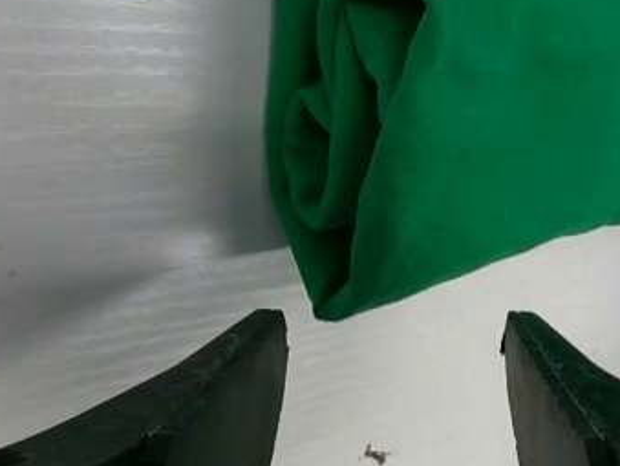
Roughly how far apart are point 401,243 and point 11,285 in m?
0.08

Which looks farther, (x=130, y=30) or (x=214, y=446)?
(x=130, y=30)

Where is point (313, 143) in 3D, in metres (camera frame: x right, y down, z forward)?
(0.001, -0.021, 0.167)

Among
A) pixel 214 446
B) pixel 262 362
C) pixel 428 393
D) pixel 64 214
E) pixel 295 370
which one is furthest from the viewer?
pixel 428 393

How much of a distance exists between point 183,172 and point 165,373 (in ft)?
0.21

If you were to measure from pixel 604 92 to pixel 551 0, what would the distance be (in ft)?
0.11

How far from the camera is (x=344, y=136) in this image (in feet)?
0.49

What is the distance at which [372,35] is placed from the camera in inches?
5.55

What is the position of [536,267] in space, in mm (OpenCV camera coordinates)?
(81, 12, 246)

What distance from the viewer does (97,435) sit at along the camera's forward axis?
0.09 m

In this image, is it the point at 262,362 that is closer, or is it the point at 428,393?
the point at 262,362

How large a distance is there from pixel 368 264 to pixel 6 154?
0.239 ft

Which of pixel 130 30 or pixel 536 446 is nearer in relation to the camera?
pixel 536 446

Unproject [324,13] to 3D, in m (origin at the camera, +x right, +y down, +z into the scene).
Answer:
(0.003, -0.044, 0.147)

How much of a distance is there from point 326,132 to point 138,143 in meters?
0.04

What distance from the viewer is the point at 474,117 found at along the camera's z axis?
144 mm

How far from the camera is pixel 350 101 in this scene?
0.15 m

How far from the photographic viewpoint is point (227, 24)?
160 mm

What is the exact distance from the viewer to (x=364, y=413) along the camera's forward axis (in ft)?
0.73

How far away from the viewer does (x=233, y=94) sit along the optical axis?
16.6 centimetres

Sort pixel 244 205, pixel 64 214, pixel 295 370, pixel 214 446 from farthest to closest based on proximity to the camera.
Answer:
pixel 295 370 → pixel 244 205 → pixel 64 214 → pixel 214 446

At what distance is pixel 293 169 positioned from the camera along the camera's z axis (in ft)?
0.55
